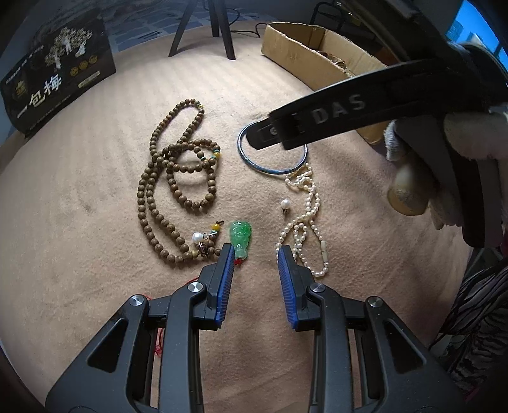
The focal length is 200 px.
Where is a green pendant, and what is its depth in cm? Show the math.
Position in the image: (240, 230)
Edges: (240, 221), (240, 259)
Apparent size = 259 - 221 = 38 px
Physical size ≈ 2.9 cm
Depth = focal length * physical size / apparent size = 200 * 2.9 / 38 = 15.3 cm
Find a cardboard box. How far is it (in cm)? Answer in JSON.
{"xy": [293, 45], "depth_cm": 20.5}
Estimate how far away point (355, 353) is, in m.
0.117
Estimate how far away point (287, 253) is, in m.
0.111
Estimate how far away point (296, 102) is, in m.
0.076
